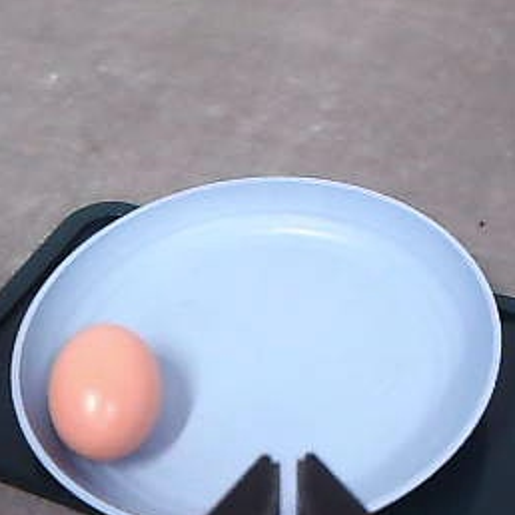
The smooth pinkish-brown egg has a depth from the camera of 33.7 centimetres.
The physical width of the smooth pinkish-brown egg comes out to 4.3 centimetres.
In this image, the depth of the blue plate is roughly 40.5 centimetres.
